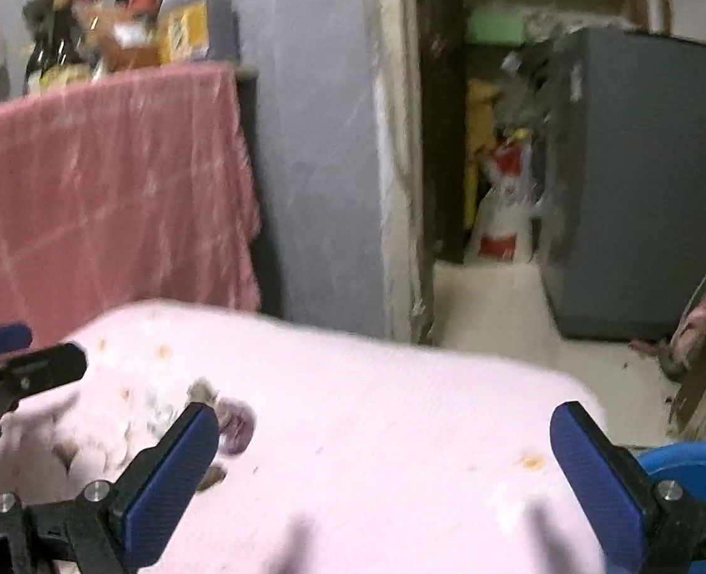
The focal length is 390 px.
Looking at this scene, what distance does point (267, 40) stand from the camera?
0.533m

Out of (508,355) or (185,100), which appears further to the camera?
(508,355)

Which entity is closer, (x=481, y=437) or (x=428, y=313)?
(x=481, y=437)

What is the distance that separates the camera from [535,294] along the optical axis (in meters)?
1.230

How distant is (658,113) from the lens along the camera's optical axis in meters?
0.614

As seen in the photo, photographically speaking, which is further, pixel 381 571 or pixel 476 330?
pixel 476 330

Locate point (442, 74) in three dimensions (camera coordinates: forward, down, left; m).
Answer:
(1.160, -0.732, -0.296)

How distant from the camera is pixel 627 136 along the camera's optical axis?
2.208ft

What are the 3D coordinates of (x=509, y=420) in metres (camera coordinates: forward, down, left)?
(0.197, 0.076, -0.088)

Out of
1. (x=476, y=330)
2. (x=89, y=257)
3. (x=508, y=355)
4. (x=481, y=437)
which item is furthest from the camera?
(x=476, y=330)

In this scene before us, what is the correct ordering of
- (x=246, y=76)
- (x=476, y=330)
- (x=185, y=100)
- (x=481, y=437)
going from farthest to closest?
(x=476, y=330) > (x=246, y=76) > (x=185, y=100) > (x=481, y=437)

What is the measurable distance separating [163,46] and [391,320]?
0.656 metres

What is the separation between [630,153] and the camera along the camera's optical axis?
0.689 meters

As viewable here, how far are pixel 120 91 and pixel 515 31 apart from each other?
4.981 feet

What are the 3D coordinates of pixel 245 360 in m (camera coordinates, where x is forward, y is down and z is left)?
(0.279, 0.054, 0.081)

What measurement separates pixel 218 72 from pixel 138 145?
184 mm

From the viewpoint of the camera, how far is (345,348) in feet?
0.931

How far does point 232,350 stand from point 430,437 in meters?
0.168

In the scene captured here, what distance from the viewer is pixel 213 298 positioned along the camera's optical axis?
1.829ft

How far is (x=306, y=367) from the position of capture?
10.52 inches

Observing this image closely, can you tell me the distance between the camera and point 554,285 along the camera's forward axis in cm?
106.2

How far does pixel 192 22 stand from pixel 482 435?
66.4 centimetres

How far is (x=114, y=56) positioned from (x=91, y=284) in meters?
0.398
